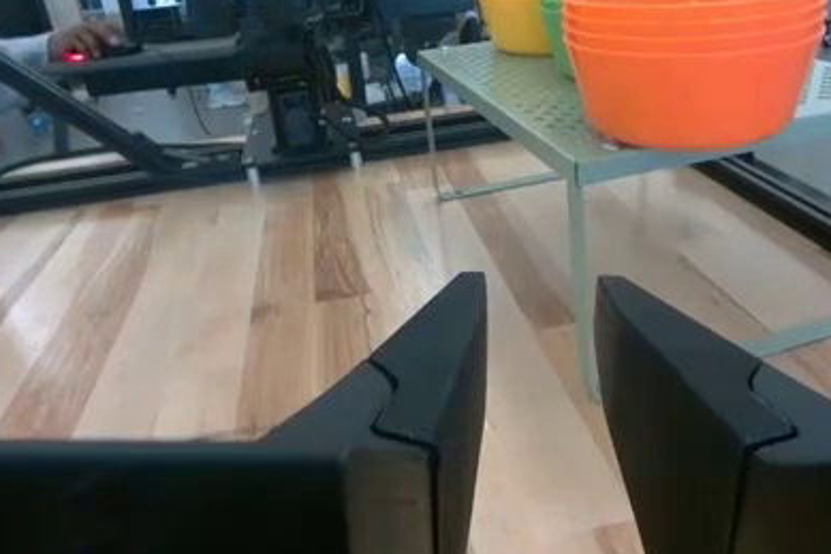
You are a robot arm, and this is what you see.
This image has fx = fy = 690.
**Follow the gripper's pointing line: does it get within 40 mm of the yellow bowl at (511, 16)? Return a boolean.**
true

**what's the forward distance to the yellow bowl at (511, 16) from the fingertips along the approach axis**
443 mm

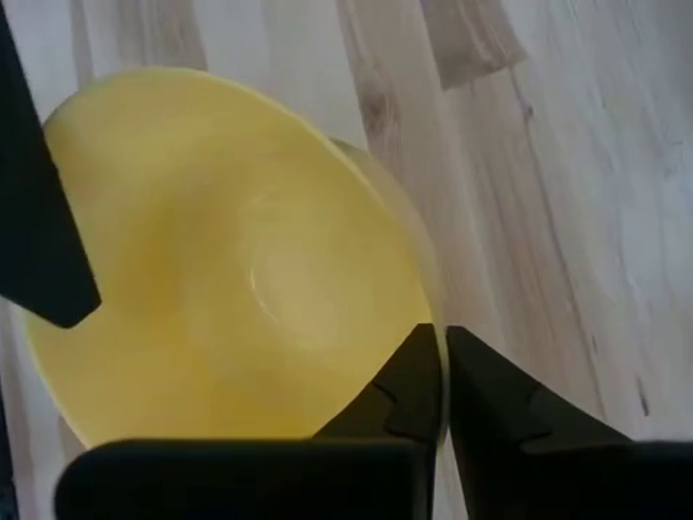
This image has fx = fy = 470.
**Follow the gripper's pointing line: does it get within 20 mm of the yellow bowl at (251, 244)? Return a boolean.**
false

**what's the forward distance to the yellow bowl from the fingertips along the approach axis**
42 mm

